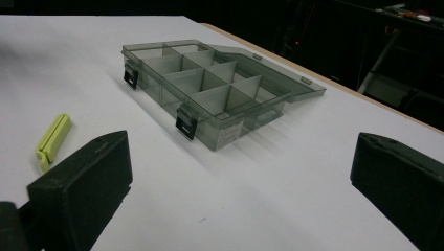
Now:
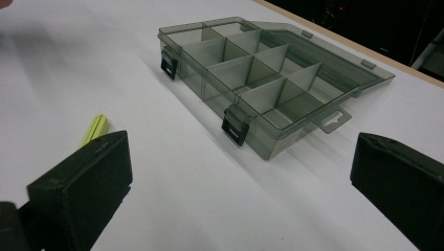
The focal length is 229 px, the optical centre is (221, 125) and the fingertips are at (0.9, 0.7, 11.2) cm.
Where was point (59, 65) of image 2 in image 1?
[24, 75]
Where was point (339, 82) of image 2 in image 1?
[276, 90]
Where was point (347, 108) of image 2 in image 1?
[285, 111]
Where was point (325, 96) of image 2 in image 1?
[263, 100]
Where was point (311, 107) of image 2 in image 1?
[249, 106]
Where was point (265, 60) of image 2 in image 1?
[216, 72]
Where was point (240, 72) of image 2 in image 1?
[194, 82]
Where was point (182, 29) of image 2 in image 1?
[144, 48]
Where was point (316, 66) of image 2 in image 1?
[258, 77]
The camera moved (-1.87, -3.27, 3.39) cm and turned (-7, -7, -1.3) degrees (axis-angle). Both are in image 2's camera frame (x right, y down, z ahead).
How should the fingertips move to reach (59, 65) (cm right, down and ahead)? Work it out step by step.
Same point in image 1: (24, 75)
Lens distortion: small
Corrected for the turn = (24, 75) rotated by (7, 7, 1.3) degrees = (64, 47)
Disparity in y = 47 - 65 = -18 px
Pixels from centre = 47 - 125 = -78 px
Depth = (focal length · move down - pixels from centre · move ahead) / disparity = (229 · (-3.27) - (-78) · 3.39) / (-18) = (-748.83 - (-264.42)) / (-18) = -484.41 / (-18) = 26.9 cm
Right of the camera ≈ -19.4 cm
Down from the camera ≈ -7.1 cm
From the fingertips = (right, down, depth) - fingertips = (-19.4, -7.1, 26.9) - (0.9, 0.7, 11.2) = (-20.3, -7.8, 15.7) cm
Would the fingertips close on that exact spot? no
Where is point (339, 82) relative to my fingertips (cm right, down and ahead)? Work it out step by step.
Same point in image 1: (276, 90)
Lens distortion: small
Corrected for the turn = (276, 90) rotated by (7, 7, 1.3) degrees = (310, 60)
Disparity in x = 310 - 339 = -29 px
Pixels from centre = 310 - 221 = 89 px
Depth = (focal length · move right - pixels from centre · move ahead) / disparity = (229 · (-1.87) - 89 · 3.39) / (-29) = (-428.23 - 301.71) / (-29) = -729.94 / (-29) = 25.2 cm
Right of the camera = (x - centre x) · depth / focal length = (339 - 221) · 25.2 / 229 = 13.0 cm
Down from the camera = (y - centre y) · depth / focal length = (82 - 125) · 25.2 / 229 = -4.7 cm
From the fingertips = (right, down, depth) - fingertips = (13.0, -4.7, 25.2) - (0.9, 0.7, 11.2) = (12.1, -5.4, 14.0) cm
Would the fingertips close on that exact spot? no
